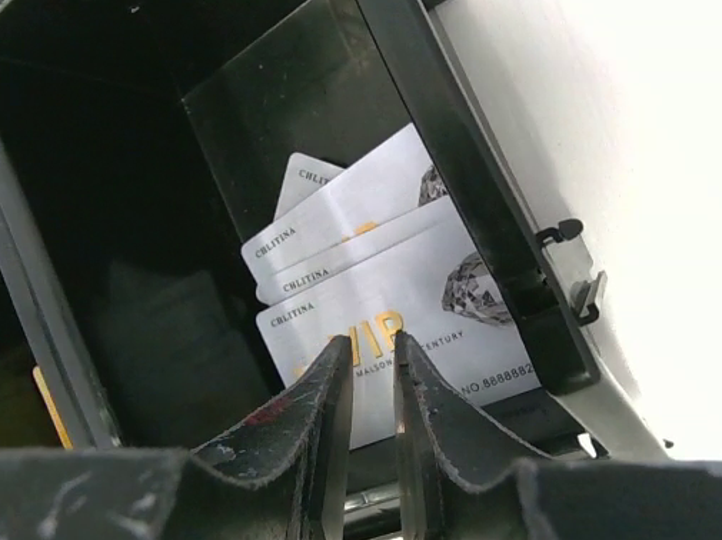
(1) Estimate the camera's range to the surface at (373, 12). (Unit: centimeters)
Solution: approx. 9.9 centimeters
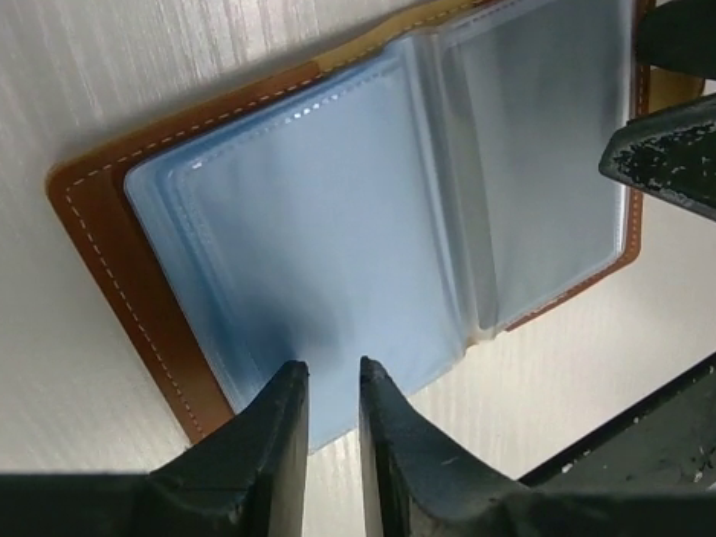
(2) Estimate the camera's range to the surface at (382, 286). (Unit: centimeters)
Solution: approx. 15.3 centimeters
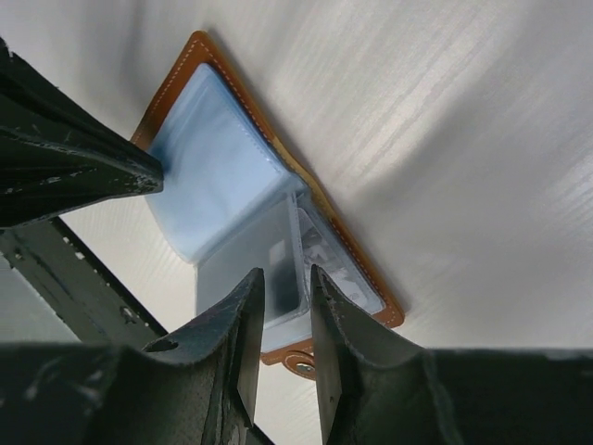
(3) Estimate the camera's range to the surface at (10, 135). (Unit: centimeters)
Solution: approx. 13.3 centimeters
